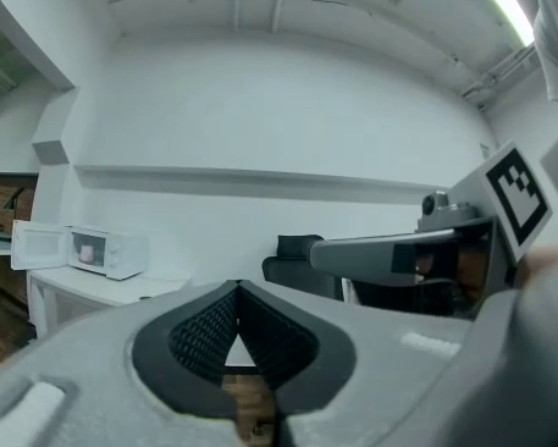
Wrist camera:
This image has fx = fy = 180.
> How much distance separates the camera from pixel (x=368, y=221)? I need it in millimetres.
About 1498 millimetres from the camera.
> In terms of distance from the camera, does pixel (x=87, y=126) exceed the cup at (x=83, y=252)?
yes
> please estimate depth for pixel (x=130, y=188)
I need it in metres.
1.085 metres or so.
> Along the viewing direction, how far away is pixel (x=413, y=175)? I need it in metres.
Close to 1.506 metres.
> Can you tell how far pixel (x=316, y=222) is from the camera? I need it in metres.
About 1.394 metres.
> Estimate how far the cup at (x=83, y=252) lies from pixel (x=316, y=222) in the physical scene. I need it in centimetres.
Roughly 158.0 centimetres.
